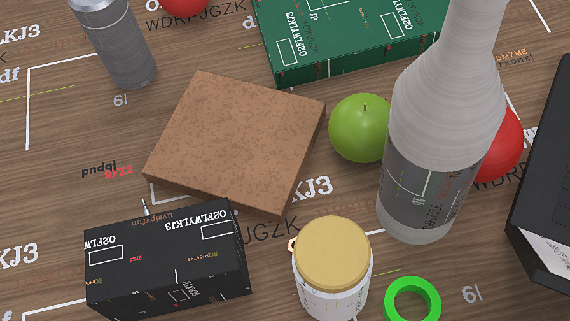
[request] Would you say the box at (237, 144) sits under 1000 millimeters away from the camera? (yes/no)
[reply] yes
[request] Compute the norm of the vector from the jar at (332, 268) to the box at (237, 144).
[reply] about 202 millimeters
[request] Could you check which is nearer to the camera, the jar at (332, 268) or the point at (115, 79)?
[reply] the jar at (332, 268)
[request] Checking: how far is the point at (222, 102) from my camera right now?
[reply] about 589 millimeters
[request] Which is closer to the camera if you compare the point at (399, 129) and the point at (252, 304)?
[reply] the point at (399, 129)
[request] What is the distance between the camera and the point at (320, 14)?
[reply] about 627 millimeters
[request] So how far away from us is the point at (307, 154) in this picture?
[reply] about 561 millimeters
